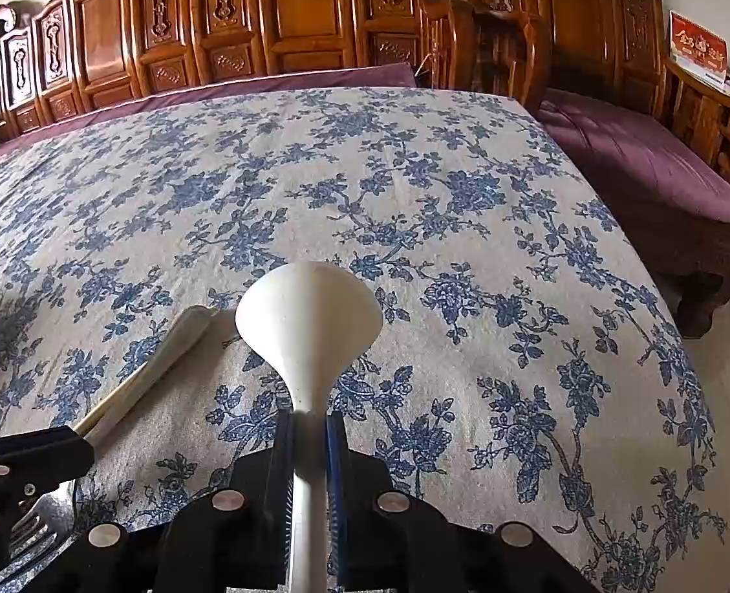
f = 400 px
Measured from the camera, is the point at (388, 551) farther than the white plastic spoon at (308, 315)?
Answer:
nope
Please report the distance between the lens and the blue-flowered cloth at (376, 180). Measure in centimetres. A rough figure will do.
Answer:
31 cm
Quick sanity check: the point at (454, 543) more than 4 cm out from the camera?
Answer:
yep
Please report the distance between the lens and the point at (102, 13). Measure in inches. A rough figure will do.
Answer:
35 in
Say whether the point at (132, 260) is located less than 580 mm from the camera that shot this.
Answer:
yep
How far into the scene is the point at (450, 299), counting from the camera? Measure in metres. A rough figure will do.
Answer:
0.22 m
